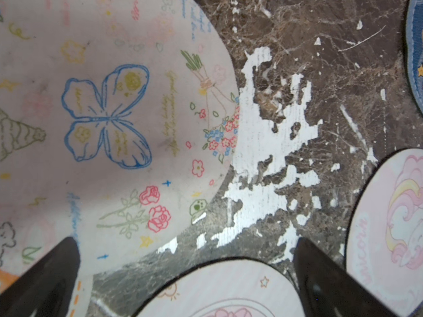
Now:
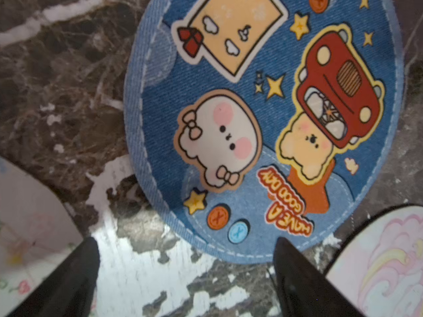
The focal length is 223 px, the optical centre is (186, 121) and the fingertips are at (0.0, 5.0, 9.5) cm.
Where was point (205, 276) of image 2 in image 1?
[297, 153]
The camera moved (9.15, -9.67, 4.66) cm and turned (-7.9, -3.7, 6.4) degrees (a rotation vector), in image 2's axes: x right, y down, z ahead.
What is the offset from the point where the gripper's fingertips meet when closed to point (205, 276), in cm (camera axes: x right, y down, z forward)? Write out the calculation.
In image 1: (297, 153)
Lens distortion: small
Corrected for the turn = (297, 153) rotated by (7.9, 3.7, -6.4) degrees = (316, 109)
Shift in y = 109 - 276 = -167 px
Pixels from centre = 109 - 121 = -12 px
Depth = (focal length * move down - pixels from centre * move ahead) / shift = (223 * (-9.67) - (-12) * 4.66) / (-167) = (-2156.41 - (-55.92)) / (-167) = -2100.49 / (-167) = 12.6 cm
Right of the camera: about 1.0 cm
Down from the camera: about 8.2 cm
Offset = (right, down, depth) - fingertips = (1.0, 8.2, 12.6) - (0.0, 5.0, 9.5) = (1.0, 3.2, 3.1) cm
Between the fingers? no
